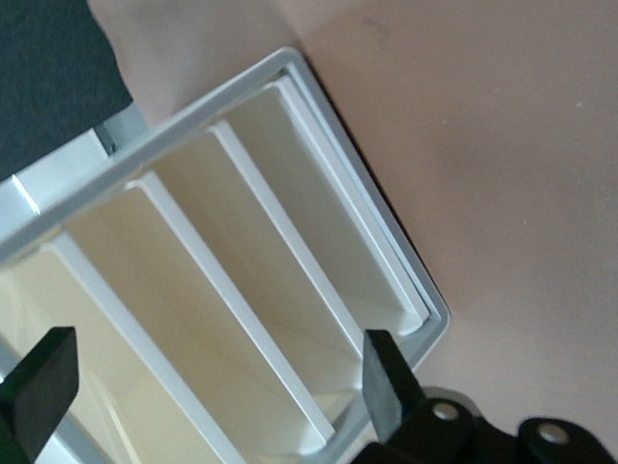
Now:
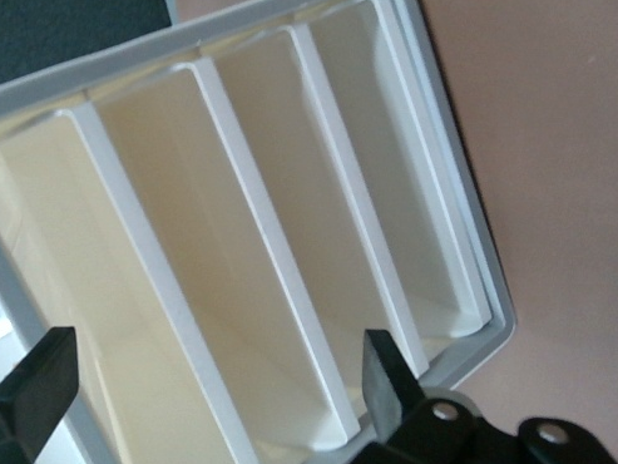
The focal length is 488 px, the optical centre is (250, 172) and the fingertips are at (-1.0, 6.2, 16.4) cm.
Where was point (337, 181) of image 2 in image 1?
[278, 236]
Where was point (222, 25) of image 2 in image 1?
[158, 144]
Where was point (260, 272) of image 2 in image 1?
[228, 324]
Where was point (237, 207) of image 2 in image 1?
[199, 279]
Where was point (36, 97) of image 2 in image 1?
[24, 242]
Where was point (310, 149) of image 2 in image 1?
[251, 215]
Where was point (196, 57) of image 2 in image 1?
[142, 173]
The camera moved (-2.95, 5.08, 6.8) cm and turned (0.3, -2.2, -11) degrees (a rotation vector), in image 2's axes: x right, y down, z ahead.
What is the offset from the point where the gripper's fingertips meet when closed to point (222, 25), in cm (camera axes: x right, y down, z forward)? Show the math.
In image 1: (158, 144)
Lens distortion: small
Corrected for the turn = (158, 144) rotated by (-0.3, 2.2, 11) degrees = (184, 132)
Shift in y = 132 - 25 = 107 px
Pixels from centre = 132 - 172 = -40 px
Depth = (focal length × move down - pixels from centre × move ahead) / shift = (488 × 5.08 - (-40) × 6.8) / 107 = (2479.04 - (-272)) / 107 = 2751.04 / 107 = 25.7 cm
Right of the camera = (x - centre x) × depth / focal length = (222 - 250) × 25.7 / 488 = -1.5 cm
Down from the camera = (y - centre y) × depth / focal length = (25 - 172) × 25.7 / 488 = -7.7 cm
Offset = (right, down, depth) - fingertips = (-1.5, -7.7, 25.7) - (-1.0, 6.2, 16.4) = (-0.5, -13.9, 9.3) cm
Is that point where the fingertips would close? no
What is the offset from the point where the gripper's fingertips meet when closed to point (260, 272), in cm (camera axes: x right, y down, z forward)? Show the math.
In image 1: (228, 324)
Lens distortion: small
Corrected for the turn = (228, 324) rotated by (-0.3, 2.2, 11) degrees = (218, 321)
Shift in y = 321 - 272 = 49 px
Pixels from centre = 321 - 172 = 149 px
Depth = (focal length × move down - pixels from centre × move ahead) / shift = (488 × 5.08 - 149 × 6.8) / 49 = (2479.04 - 1013.2) / 49 = 1465.84 / 49 = 29.9 cm
Right of the camera = (x - centre x) × depth / focal length = (260 - 250) × 29.9 / 488 = 0.6 cm
Down from the camera = (y - centre y) × depth / focal length = (272 - 172) × 29.9 / 488 = 6.1 cm
Offset = (right, down, depth) - fingertips = (0.6, 6.1, 29.9) - (-1.0, 6.2, 16.4) = (1.6, -0.1, 13.5) cm
Is that point where the fingertips would close? no
